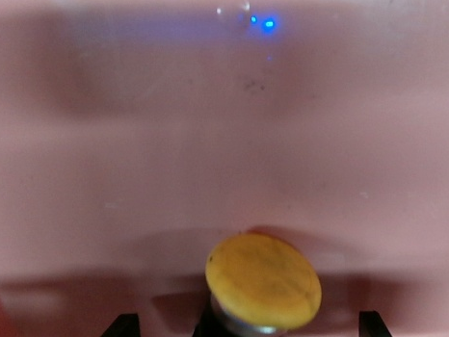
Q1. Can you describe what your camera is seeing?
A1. A round object with a yellow top sits near the bottom between dark gripper tips, against a smooth pinkish surface with a small blue glow near the top.

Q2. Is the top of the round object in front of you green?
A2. No, it's yellow.

Q3. Can you tell me the distance from the gripper's fingers to the point @ <262, 287> in mm?
A3. approx. 58 millimeters

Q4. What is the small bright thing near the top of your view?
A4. A blue light or its reflection.

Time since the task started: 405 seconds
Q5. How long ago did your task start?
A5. It started 405 seconds ago.

